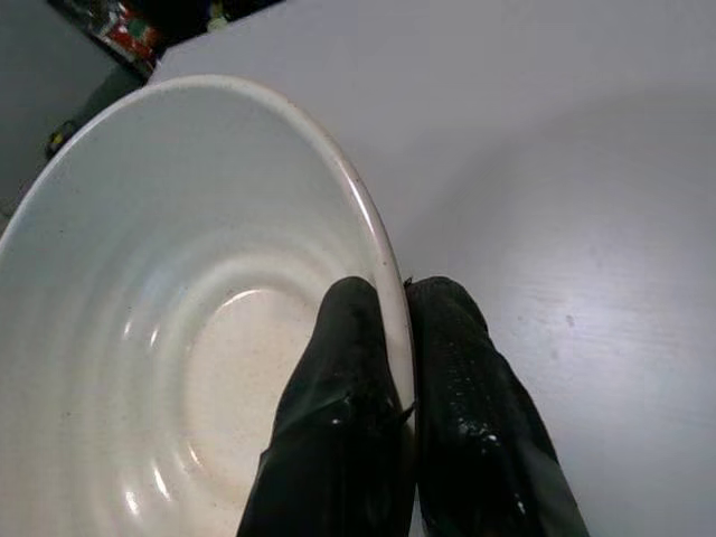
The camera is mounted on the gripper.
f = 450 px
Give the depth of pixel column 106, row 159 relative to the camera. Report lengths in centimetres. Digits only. 14.2
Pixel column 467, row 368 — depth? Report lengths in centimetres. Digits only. 6.2
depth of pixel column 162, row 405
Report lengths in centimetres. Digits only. 15.8
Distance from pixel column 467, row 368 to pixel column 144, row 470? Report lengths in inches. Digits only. 5.3
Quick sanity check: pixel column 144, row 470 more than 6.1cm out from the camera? Yes
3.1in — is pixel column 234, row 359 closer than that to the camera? No
